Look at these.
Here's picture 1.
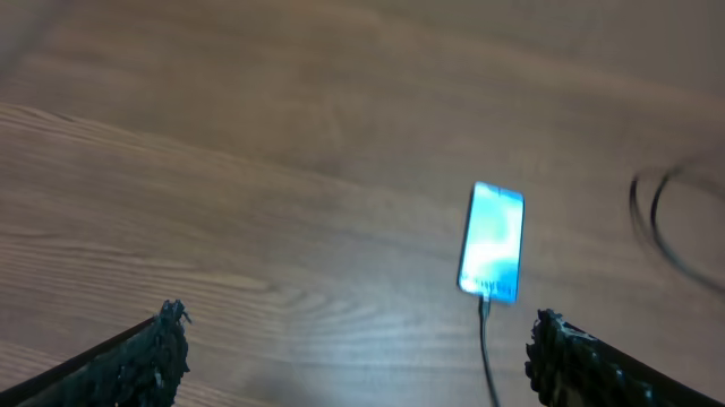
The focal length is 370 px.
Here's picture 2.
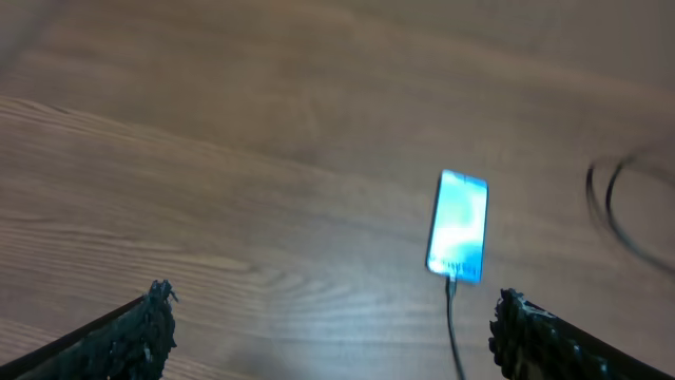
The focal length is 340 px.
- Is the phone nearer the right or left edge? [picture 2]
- right
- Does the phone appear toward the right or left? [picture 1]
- right
